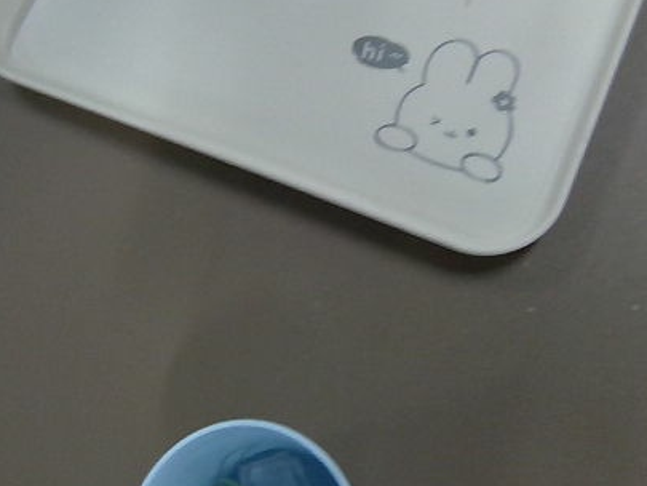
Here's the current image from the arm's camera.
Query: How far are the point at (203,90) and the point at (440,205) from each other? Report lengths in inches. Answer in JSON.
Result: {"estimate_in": 5.1}
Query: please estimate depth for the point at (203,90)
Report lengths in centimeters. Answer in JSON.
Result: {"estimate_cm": 36.3}
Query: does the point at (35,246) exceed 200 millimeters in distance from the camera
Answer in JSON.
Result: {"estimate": true}
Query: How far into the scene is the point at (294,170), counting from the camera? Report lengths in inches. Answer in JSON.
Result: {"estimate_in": 13.6}
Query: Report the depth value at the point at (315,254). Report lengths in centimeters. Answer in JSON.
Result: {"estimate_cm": 33.6}
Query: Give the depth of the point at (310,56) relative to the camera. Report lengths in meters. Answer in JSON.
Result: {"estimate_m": 0.359}
